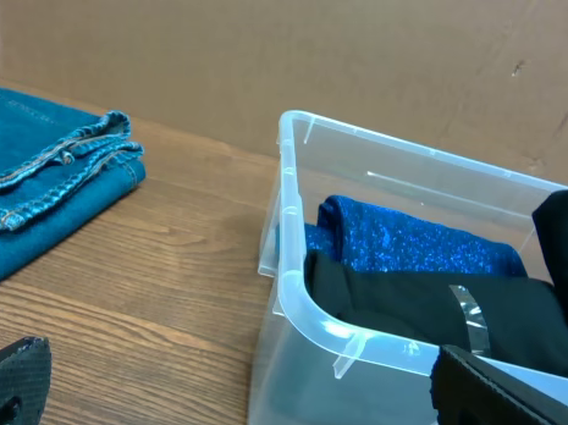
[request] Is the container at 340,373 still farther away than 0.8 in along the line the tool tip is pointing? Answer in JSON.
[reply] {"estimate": true}
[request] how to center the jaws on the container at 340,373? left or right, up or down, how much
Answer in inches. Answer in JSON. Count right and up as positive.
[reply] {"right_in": 1.7, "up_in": -2.3}
